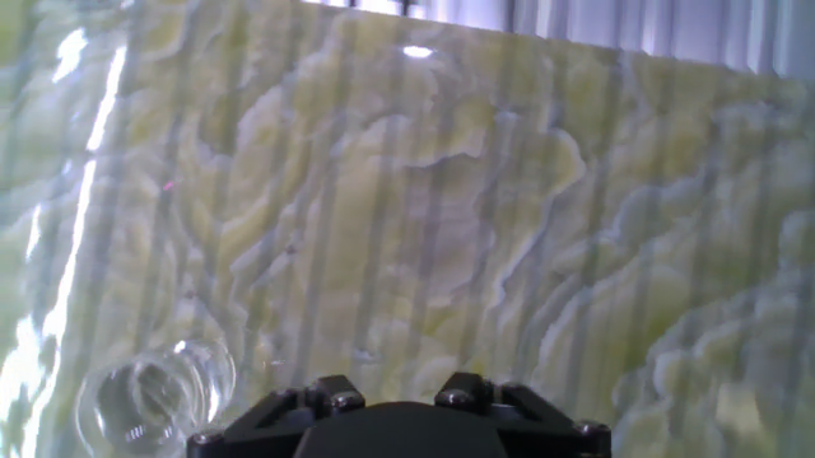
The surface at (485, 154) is 0cm above the tabletop.
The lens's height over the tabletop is 43cm.
